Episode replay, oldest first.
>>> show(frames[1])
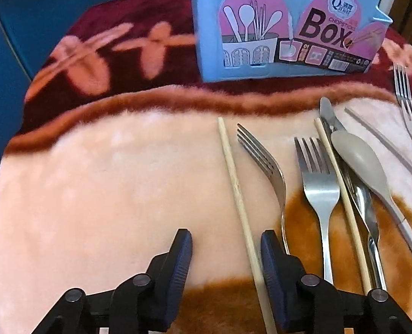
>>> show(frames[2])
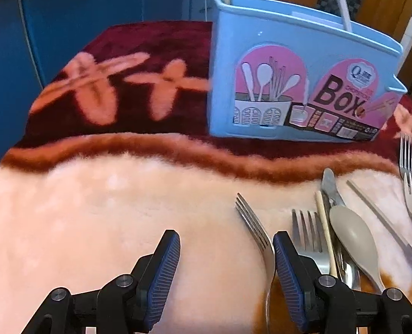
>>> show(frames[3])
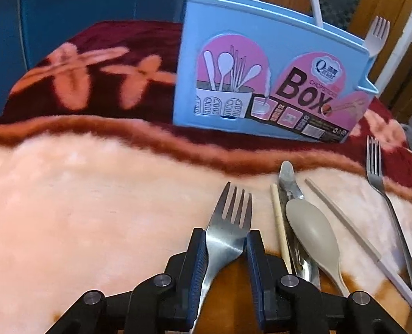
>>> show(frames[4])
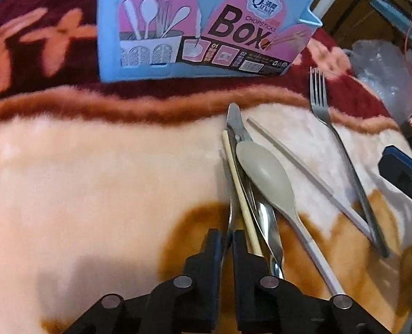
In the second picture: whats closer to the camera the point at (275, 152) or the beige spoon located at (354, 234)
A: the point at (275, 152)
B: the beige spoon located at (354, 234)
B: the beige spoon located at (354, 234)

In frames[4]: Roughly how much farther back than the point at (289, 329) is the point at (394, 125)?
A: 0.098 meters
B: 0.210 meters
B: 0.210 meters

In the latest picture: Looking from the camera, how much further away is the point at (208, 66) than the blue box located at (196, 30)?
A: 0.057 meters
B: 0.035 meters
B: 0.035 meters

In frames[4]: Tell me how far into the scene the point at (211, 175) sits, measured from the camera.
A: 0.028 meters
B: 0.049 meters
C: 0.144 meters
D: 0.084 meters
C: 0.144 meters

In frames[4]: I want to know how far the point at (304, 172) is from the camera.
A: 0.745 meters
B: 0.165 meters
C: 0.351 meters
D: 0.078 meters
B: 0.165 meters

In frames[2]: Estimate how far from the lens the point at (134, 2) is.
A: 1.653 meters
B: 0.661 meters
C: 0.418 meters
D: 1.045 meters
B: 0.661 meters

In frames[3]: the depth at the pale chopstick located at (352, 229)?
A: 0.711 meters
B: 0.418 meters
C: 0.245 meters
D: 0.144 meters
D: 0.144 meters

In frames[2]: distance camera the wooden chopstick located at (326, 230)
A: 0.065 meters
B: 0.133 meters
B: 0.133 meters

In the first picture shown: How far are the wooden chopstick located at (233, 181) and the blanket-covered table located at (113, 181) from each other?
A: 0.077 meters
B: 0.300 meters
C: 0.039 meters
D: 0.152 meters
A: 0.077 meters

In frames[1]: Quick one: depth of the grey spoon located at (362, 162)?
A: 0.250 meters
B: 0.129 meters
B: 0.129 meters

